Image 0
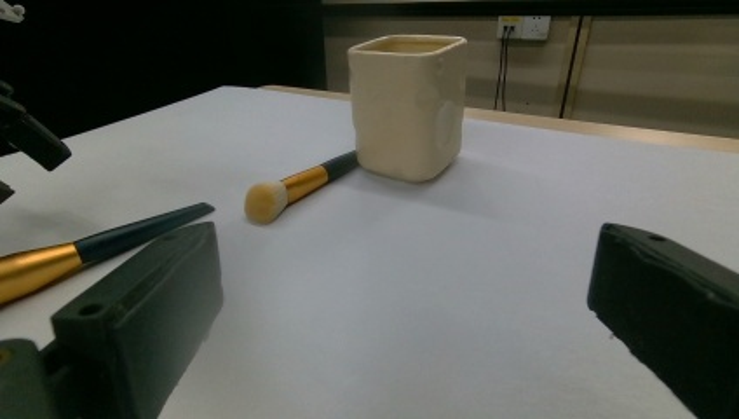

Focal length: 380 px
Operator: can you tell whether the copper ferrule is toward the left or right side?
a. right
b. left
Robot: b.
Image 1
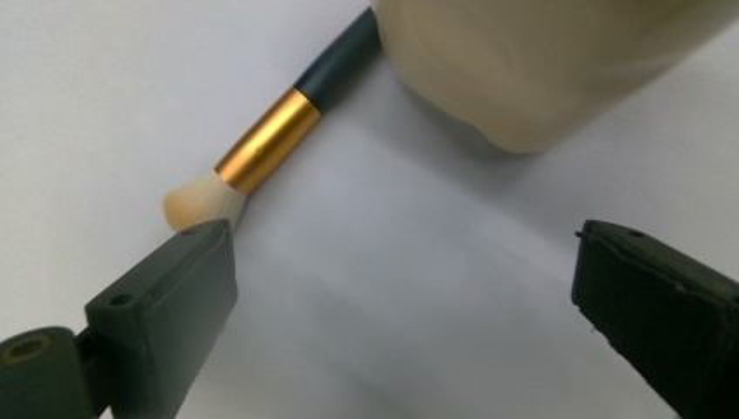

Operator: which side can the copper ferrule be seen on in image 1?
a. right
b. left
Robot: b.
